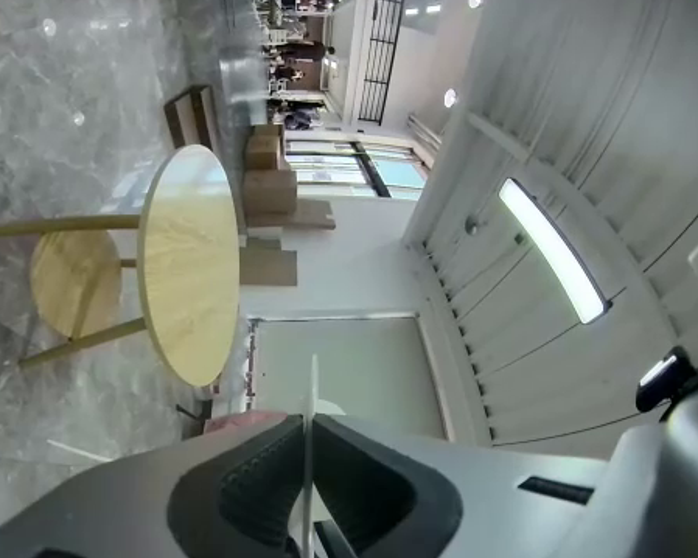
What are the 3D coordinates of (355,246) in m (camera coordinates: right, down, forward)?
(0.093, -0.468, 3.389)

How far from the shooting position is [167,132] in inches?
50.05

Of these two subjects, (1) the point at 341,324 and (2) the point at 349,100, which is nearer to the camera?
(1) the point at 341,324

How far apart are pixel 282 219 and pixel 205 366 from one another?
9.403ft

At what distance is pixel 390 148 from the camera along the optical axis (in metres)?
6.726

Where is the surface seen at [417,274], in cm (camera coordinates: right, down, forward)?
(96.2, -7.2, 332.2)

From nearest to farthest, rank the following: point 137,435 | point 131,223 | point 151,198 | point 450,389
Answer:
point 151,198 → point 131,223 → point 137,435 → point 450,389

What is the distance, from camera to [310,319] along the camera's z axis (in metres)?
2.727

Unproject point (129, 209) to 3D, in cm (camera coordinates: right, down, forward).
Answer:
(-121.1, -43.9, 97.1)

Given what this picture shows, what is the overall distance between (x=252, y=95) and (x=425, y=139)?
5.119 metres

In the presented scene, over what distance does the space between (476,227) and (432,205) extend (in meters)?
1.119

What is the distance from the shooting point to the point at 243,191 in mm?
2686

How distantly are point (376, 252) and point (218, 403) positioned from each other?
9.074 ft

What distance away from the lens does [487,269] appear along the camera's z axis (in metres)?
2.327

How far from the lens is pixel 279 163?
10.042 feet

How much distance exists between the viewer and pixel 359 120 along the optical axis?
6844 millimetres

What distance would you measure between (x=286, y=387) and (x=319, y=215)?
2356 mm

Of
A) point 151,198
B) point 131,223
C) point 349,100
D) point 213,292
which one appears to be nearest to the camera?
point 151,198

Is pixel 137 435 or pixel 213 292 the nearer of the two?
pixel 213 292

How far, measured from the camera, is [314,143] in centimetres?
600.0

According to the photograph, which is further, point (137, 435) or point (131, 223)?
point (137, 435)

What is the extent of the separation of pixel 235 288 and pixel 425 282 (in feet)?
9.097

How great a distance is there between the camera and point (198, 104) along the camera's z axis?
1488 mm
